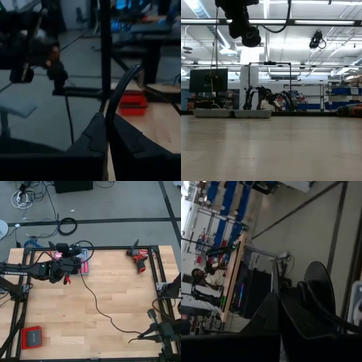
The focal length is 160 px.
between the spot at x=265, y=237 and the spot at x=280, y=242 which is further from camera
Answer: I'd go with the spot at x=265, y=237.
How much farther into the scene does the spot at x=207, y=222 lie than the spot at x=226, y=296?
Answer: The gap is 7.9ft.
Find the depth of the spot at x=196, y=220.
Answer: Around 15.1ft.
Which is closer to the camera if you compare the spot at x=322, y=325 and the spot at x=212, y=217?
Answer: the spot at x=322, y=325
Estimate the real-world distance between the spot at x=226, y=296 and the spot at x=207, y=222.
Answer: It comes to 10.7ft.
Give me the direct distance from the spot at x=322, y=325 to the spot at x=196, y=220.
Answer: Around 17.2ft, point to point.
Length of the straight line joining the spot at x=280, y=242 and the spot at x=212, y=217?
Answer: Around 9.2ft.
